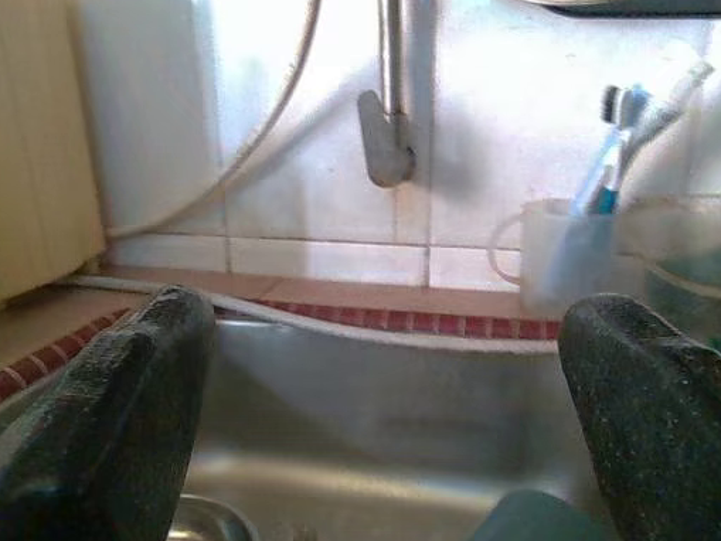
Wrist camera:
Query: What's the camera's distance to the surface at (x=527, y=262) (cm)?
Result: approx. 42.8 cm
Query: Report the depth value at the surface at (x=667, y=285). (Unit: cm)
Result: approx. 35.6 cm
Query: Determine the distance from the surface at (x=495, y=104) to the surface at (x=667, y=285). (Unit: cm)
Result: approx. 18.6 cm
Query: Checking: how far is the surface at (x=495, y=104) from my camera right now (cm)?
Result: approx. 44.9 cm
Query: How far is the surface at (x=588, y=85) to the surface at (x=68, y=115) (cm)?
Result: approx. 41.8 cm
Query: Find the distance between the surface at (x=68, y=115) and the camera. (Unit: cm)
Result: approx. 47.9 cm
